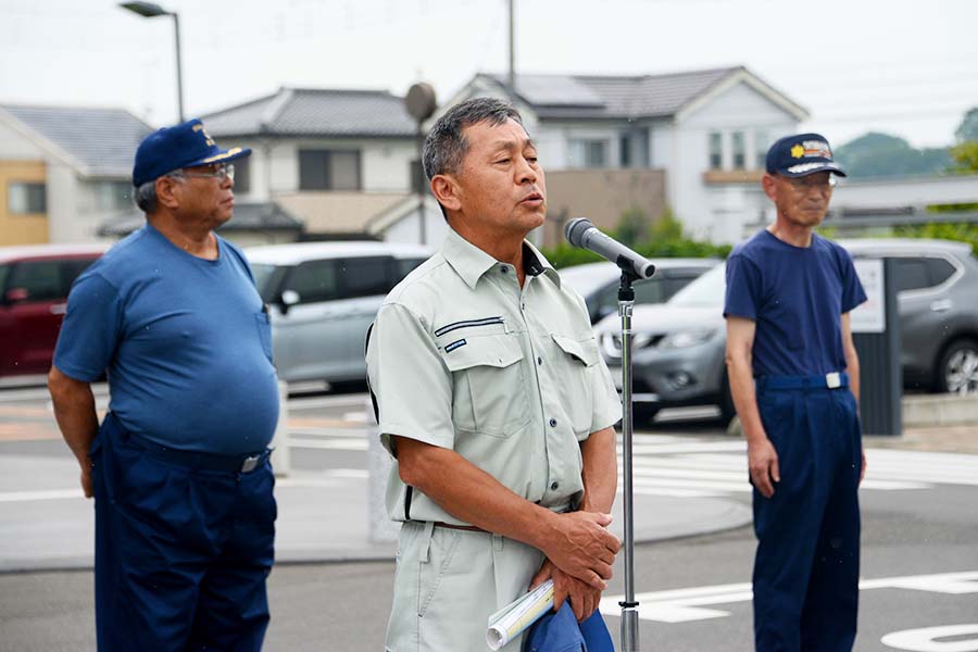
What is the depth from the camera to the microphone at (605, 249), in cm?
388.7
